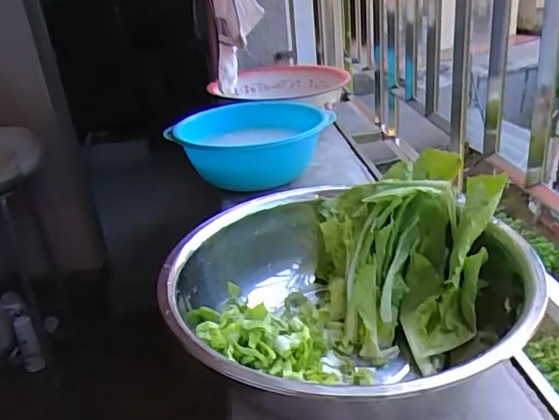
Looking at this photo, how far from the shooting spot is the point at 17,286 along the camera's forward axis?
196.3cm

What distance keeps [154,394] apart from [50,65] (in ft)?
4.117

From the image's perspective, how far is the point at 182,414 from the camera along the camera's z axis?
190.4 centimetres

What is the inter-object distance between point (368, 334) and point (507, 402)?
0.134 m

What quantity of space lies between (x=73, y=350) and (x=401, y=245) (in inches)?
70.80

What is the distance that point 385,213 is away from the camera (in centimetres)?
54.0

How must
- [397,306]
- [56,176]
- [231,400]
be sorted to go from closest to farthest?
[231,400]
[397,306]
[56,176]

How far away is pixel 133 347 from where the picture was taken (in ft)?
7.232

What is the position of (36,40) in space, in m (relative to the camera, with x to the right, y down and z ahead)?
(-0.826, -0.577, 1.769)

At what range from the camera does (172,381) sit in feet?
6.556

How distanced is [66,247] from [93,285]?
0.287 m

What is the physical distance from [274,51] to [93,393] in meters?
1.387

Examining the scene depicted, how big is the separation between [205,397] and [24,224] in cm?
90.5

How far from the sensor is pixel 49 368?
75.35 inches

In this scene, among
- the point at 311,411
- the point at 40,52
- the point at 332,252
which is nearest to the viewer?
the point at 311,411

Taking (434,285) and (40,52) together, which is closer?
(434,285)

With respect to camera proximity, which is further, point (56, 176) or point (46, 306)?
point (46, 306)

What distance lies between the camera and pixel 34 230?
1868 millimetres

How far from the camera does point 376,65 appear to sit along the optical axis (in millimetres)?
1220

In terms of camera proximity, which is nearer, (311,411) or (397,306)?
(311,411)

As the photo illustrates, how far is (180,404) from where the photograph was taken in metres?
1.928

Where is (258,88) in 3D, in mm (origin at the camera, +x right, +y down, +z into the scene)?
(-54, -305, 1311)

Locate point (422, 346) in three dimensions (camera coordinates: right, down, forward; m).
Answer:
(0.137, 0.130, 0.497)
